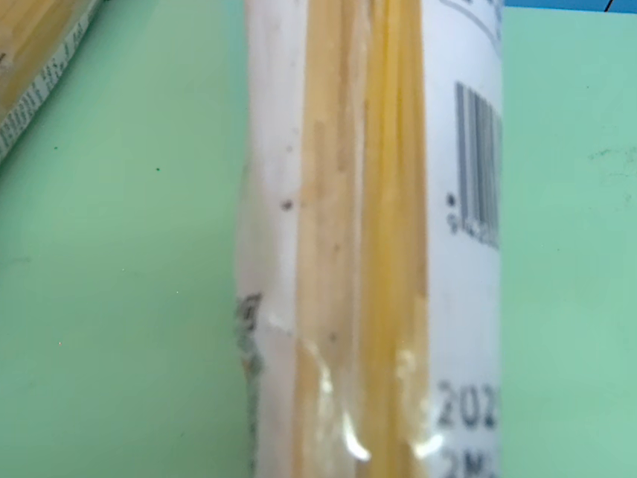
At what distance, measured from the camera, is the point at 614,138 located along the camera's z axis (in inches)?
7.35

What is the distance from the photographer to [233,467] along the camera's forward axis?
125 millimetres

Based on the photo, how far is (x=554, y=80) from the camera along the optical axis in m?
0.202

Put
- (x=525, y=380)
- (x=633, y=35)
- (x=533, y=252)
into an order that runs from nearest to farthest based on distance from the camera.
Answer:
(x=525, y=380)
(x=533, y=252)
(x=633, y=35)

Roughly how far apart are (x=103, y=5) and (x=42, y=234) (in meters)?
0.105

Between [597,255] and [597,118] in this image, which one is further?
[597,118]

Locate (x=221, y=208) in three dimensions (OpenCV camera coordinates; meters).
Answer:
(-0.030, -0.010, 0.160)

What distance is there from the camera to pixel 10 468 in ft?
0.405

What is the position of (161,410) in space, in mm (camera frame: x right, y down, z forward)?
(-37, 37, 130)

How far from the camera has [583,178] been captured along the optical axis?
0.175m

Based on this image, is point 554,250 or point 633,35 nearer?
point 554,250

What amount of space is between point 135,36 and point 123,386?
0.428 ft

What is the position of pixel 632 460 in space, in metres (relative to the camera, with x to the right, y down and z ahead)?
(0.080, 0.052, 0.128)

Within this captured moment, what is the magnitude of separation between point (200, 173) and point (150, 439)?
0.074 m

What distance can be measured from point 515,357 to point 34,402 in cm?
12.1

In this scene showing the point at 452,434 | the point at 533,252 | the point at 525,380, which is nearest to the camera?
the point at 452,434

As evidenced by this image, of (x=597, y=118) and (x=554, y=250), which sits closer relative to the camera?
(x=554, y=250)

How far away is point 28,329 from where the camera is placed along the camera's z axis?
0.457ft

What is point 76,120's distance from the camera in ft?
0.578

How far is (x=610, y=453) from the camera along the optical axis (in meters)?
0.128

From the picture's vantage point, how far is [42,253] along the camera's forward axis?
0.150m

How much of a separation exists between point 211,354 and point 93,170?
71mm

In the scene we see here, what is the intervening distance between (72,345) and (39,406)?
1.4 centimetres
